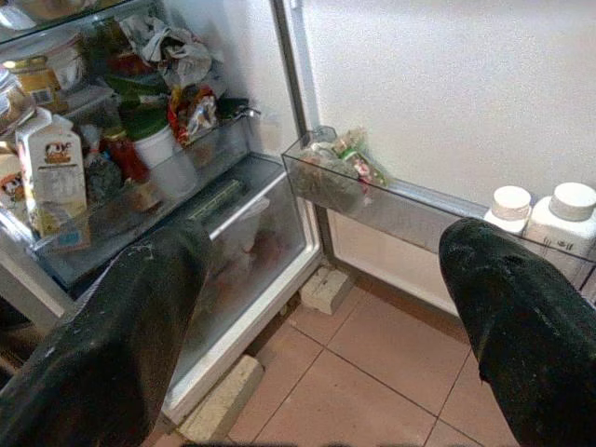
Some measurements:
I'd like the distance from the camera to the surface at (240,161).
About 85.9 cm from the camera.
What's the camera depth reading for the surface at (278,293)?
About 89.7 cm.
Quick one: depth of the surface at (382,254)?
Its depth is about 83.1 cm.
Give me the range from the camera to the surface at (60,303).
Roughly 51.3 cm from the viewpoint.
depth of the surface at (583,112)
Depth: 41.7 cm.
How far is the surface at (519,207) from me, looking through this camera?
Approximately 41.8 cm.
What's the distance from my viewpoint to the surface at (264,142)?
About 82.8 cm.
